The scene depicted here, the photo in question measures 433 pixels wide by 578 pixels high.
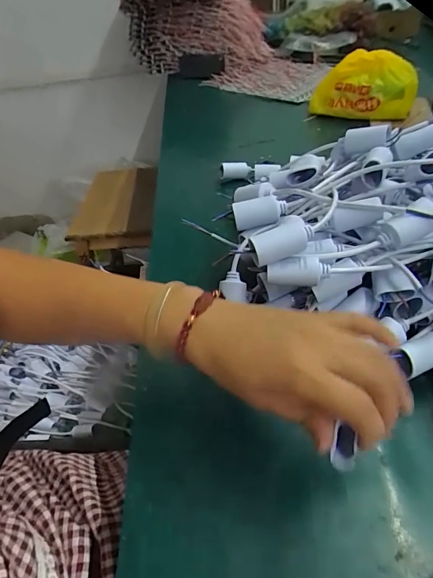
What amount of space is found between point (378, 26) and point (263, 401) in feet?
4.04

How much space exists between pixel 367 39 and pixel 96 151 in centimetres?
98.2

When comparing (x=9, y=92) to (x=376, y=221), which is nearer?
(x=376, y=221)

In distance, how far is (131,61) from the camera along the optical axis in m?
1.12

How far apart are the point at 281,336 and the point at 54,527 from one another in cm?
26.9

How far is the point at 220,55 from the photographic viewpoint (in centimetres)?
104.3

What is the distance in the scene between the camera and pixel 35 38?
1042 millimetres

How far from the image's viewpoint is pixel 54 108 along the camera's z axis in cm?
130.1

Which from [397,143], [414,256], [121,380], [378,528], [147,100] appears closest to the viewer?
[378,528]

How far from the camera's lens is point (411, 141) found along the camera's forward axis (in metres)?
0.39

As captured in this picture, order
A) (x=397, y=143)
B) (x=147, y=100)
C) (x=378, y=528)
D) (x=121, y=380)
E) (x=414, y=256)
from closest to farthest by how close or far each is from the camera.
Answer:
(x=378, y=528), (x=414, y=256), (x=397, y=143), (x=121, y=380), (x=147, y=100)

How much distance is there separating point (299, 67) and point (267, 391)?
3.657 ft

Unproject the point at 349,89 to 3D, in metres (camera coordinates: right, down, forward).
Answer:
(0.264, -0.396, 0.737)

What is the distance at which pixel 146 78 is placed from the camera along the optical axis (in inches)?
45.08

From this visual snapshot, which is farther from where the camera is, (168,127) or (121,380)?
(168,127)

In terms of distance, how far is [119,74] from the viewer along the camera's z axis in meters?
1.19

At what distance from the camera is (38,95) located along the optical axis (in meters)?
1.26

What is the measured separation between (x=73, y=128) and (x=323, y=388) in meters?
1.46

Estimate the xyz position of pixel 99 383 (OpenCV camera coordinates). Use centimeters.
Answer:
(-22.0, 17.8, 70.2)

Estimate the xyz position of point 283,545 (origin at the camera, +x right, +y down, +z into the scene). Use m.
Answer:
(0.046, 0.176, 0.255)

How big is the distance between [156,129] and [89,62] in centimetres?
29.3

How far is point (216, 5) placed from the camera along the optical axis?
98.0 cm

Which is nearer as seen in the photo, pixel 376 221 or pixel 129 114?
pixel 376 221
